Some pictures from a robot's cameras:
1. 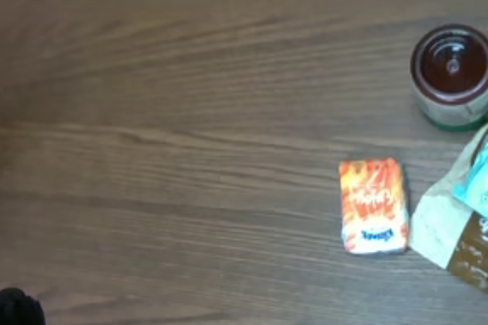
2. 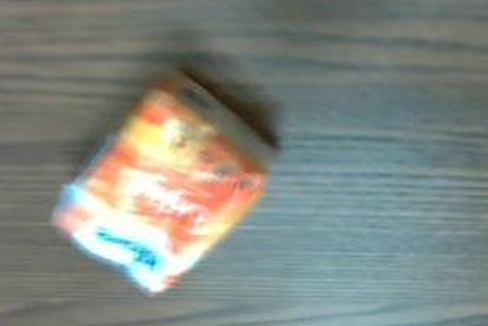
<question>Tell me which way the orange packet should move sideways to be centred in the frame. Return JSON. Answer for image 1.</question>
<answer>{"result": "left"}</answer>
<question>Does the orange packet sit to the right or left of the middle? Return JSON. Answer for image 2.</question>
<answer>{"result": "left"}</answer>
